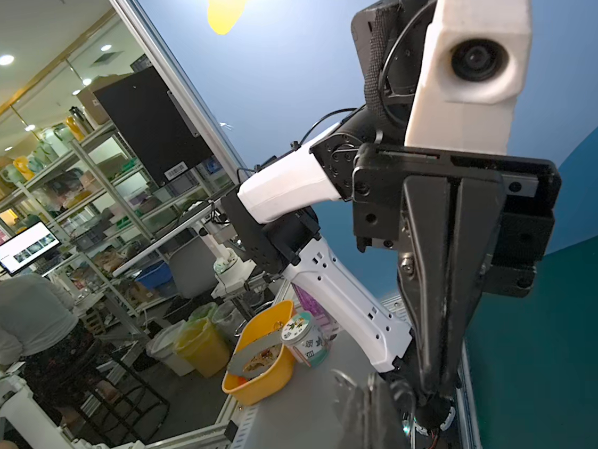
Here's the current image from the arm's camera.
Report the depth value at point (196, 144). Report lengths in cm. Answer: 91.4 cm
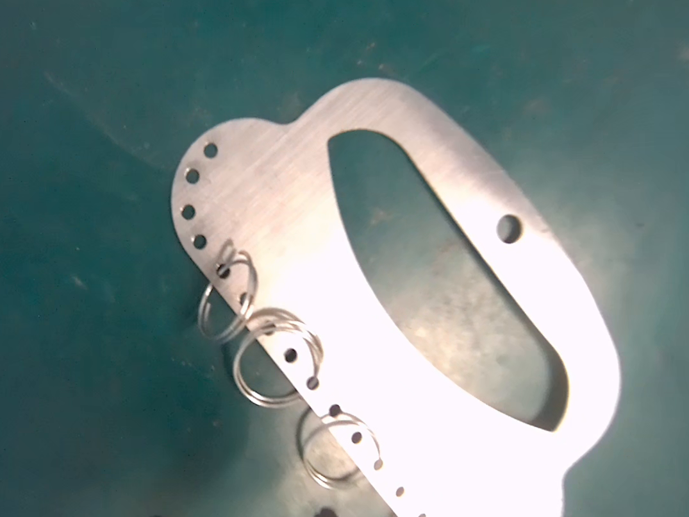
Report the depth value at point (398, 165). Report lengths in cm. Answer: 13.5 cm
